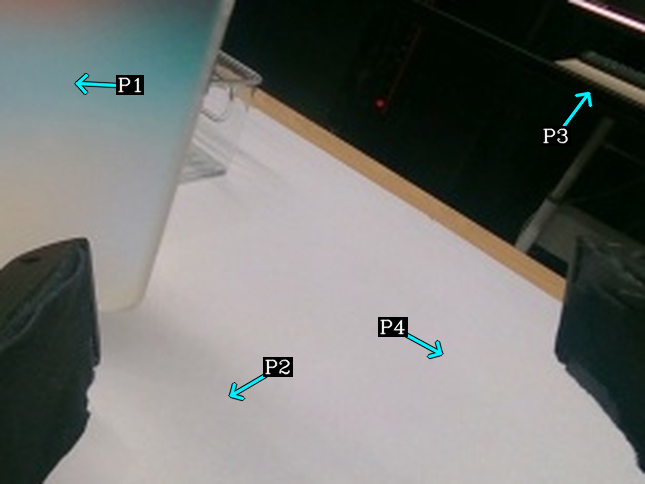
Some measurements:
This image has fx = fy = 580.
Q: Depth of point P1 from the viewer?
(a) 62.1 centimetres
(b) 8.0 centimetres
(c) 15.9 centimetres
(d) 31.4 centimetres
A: c
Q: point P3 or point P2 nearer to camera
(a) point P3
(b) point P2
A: b
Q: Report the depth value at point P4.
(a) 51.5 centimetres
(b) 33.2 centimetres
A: b
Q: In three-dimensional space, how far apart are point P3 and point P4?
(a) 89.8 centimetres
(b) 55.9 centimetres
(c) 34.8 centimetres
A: a
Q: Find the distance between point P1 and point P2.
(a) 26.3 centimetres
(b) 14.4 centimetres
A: b
